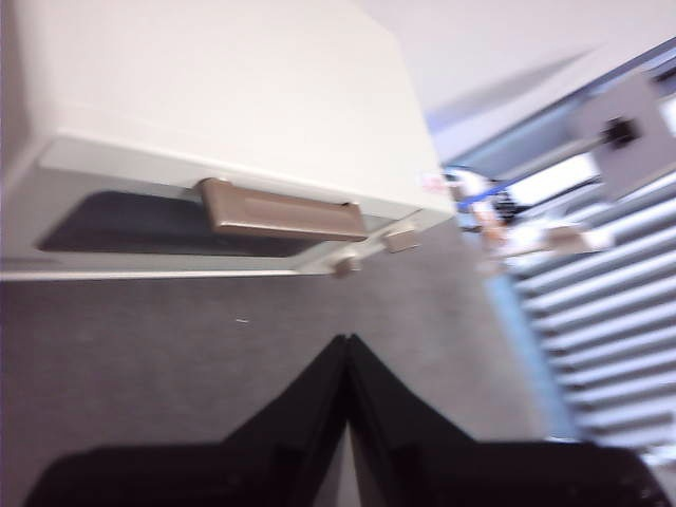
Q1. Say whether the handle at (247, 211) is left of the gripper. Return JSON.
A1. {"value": true}

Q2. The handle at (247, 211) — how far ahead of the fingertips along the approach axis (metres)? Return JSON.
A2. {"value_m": 0.143}

